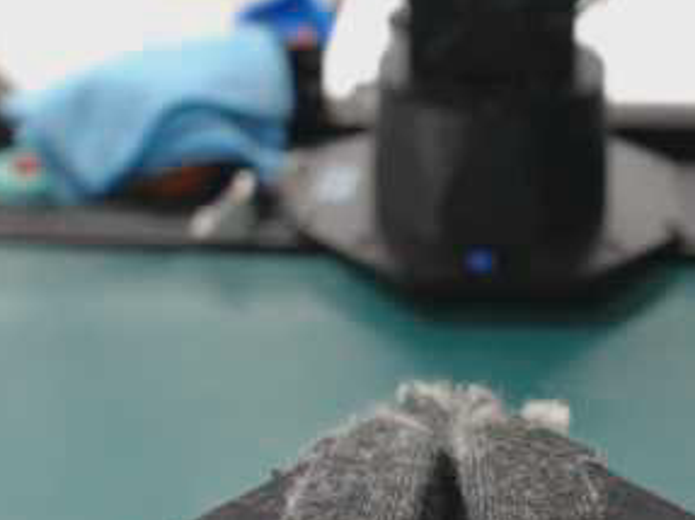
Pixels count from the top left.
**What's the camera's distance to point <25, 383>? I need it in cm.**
73.2 centimeters

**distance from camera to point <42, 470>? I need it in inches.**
26.3 inches

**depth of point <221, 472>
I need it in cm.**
66.4 centimeters

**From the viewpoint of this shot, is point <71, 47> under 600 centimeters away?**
yes

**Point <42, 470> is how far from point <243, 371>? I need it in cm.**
11.3 centimeters

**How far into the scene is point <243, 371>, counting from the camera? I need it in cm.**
73.9 centimeters

